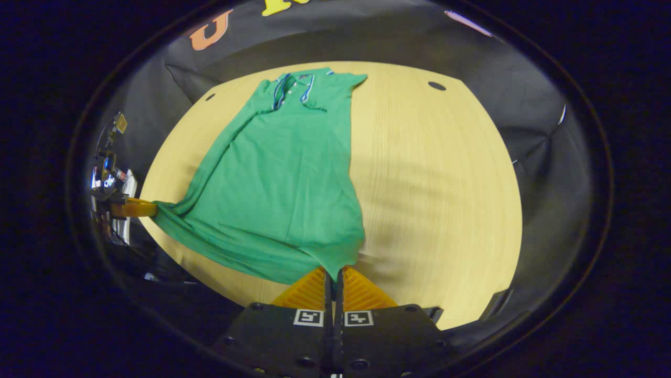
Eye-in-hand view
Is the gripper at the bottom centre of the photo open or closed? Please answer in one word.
Closed

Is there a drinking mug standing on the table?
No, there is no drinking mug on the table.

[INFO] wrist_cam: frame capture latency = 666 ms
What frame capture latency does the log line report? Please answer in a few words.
666 ms

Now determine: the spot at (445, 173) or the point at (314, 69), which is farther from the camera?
the point at (314, 69)

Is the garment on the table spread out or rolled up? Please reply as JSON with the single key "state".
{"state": "spread out"}

